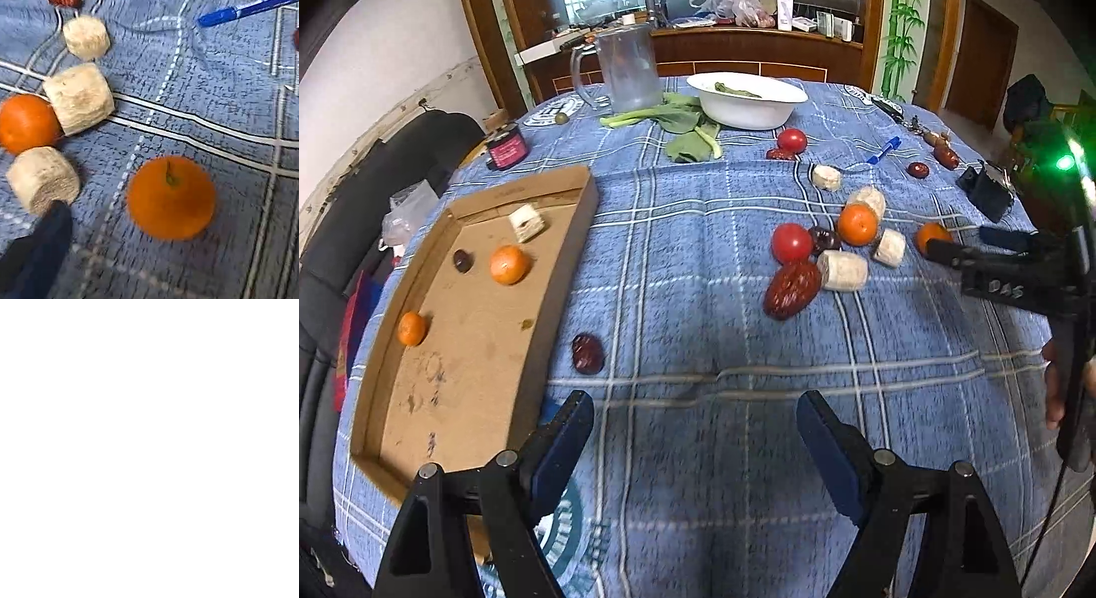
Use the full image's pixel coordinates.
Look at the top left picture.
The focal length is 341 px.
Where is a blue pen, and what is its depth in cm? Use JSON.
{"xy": [265, 2], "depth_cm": 24.3}
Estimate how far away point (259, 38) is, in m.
0.223
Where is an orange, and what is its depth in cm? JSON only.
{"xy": [170, 196], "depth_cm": 12.9}
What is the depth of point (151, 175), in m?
0.134
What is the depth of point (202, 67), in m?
0.201
